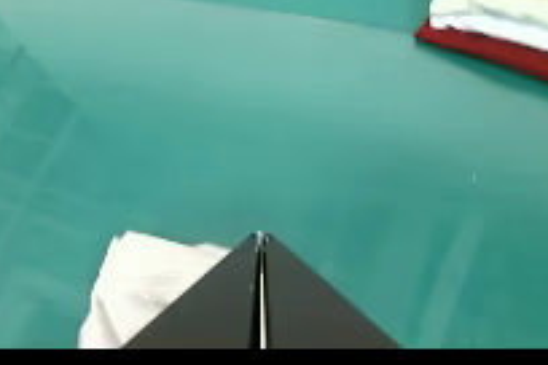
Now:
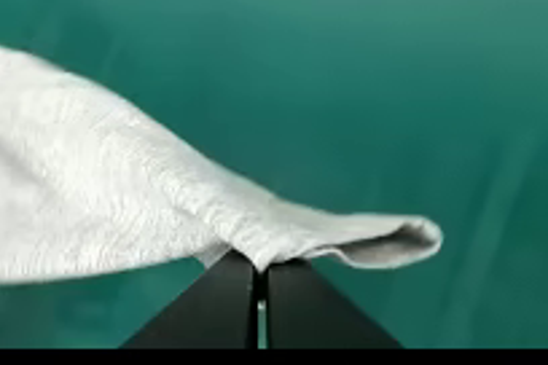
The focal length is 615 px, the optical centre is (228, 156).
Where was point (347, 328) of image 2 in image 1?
on the gripper
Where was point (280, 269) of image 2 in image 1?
on the gripper
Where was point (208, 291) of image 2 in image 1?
on the gripper
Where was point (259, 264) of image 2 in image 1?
moved
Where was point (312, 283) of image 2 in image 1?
on the gripper
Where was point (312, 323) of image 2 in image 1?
on the gripper
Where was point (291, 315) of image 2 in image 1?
on the gripper
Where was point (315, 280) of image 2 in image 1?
on the gripper
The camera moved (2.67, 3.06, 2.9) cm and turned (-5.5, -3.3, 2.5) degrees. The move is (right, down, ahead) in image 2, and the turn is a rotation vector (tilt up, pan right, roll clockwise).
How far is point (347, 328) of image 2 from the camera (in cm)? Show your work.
Same point in image 1: it moves with the camera, so can't triangulate
Estimated depth ≈ 11.0 cm
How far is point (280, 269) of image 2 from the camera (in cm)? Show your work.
Same point in image 1: it moves with the camera, so can't triangulate
Estimated depth ≈ 14.0 cm
